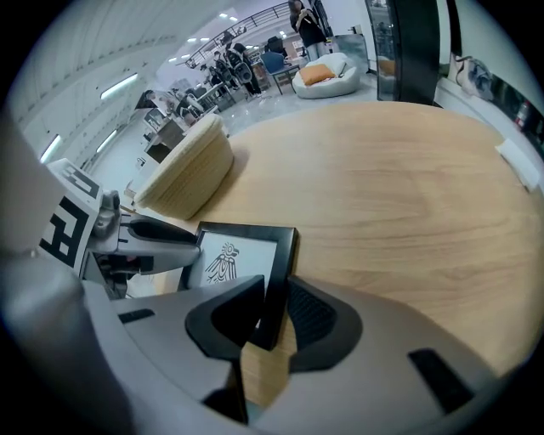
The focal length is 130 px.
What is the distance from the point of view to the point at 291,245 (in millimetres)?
116

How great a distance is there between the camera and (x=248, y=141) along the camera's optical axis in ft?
0.887

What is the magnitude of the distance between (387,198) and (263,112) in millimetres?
2091

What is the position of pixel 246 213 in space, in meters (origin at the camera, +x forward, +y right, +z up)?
(0.170, -0.040, 0.002)

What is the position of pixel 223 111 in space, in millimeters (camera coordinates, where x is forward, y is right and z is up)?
(2959, -1512, 2984)

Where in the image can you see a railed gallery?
(254, 17)

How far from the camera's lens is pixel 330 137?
0.174m

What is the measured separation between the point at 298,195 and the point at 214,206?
14.6 centimetres

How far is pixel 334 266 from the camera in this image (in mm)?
102

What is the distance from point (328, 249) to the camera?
111 mm

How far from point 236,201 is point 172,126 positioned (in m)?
2.672

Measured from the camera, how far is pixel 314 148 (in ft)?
0.576

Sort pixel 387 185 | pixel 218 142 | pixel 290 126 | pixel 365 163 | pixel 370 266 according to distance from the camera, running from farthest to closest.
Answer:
pixel 290 126
pixel 218 142
pixel 365 163
pixel 387 185
pixel 370 266

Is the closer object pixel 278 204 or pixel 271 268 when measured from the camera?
pixel 271 268

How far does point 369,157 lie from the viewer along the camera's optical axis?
133 mm

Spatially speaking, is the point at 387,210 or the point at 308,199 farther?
the point at 308,199

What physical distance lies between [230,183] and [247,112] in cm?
244.8

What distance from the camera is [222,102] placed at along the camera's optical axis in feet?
9.732
